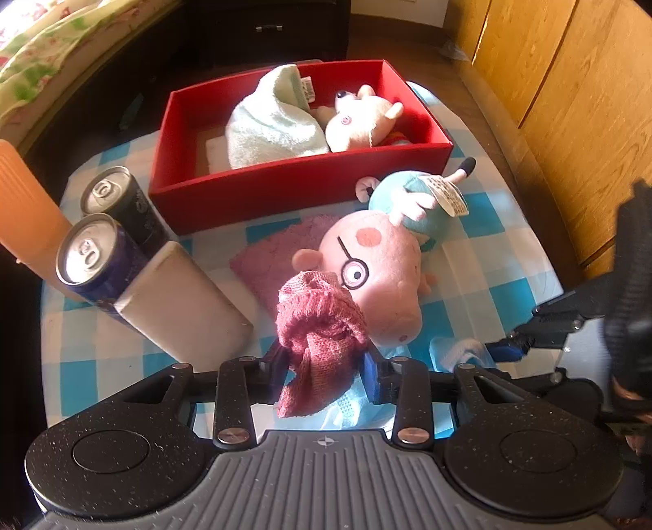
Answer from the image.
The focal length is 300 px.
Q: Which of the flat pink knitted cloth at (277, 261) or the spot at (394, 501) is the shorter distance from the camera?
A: The spot at (394, 501)
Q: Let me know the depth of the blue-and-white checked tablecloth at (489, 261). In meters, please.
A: 0.281 meters
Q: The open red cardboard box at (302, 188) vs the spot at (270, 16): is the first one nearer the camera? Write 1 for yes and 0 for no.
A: 1
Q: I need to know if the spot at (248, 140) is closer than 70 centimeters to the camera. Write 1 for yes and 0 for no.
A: 1
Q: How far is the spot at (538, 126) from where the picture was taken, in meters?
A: 0.536 meters
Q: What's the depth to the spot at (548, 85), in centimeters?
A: 45.5 centimeters
